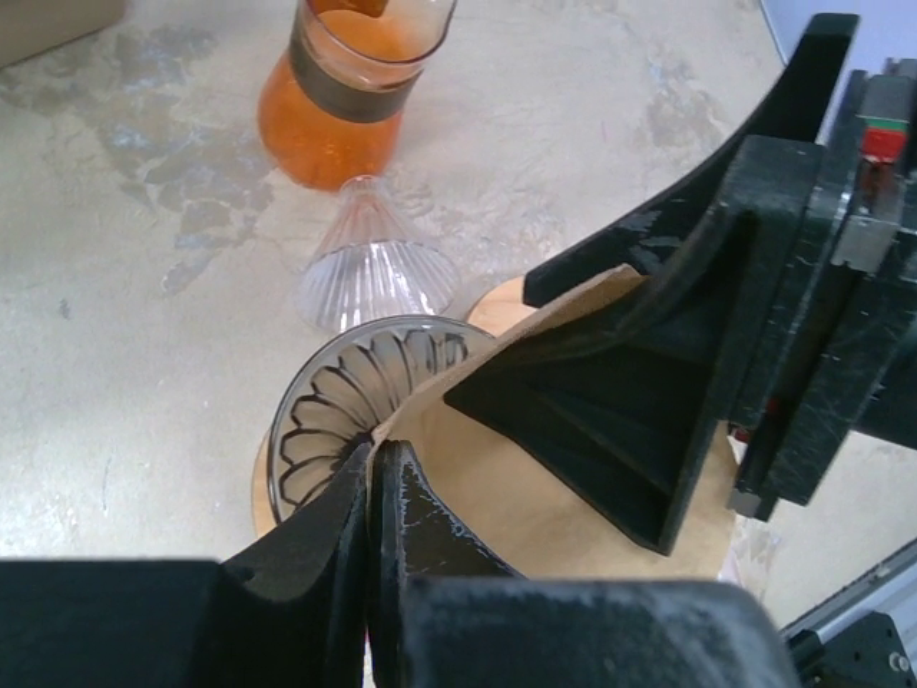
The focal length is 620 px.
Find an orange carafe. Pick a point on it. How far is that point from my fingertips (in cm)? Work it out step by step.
Where the fingertips would meet: pixel (386, 450), depth ≈ 14.8 cm
Orange carafe: pixel (370, 79), depth ≈ 29.9 cm
Forward = object depth - fingertip depth = 29.9 - 14.8 = 15.1 cm
Right of the fingertips ≈ -1.6 cm
Down from the fingertips ≈ -15.6 cm
Total distance = sqrt(forward^2 + right^2 + down^2) = sqrt(15.1^2 + (-1.6)^2 + (-15.6)^2) = 21.8 cm
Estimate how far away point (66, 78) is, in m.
0.35
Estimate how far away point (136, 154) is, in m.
0.36
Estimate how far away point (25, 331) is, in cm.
32.7
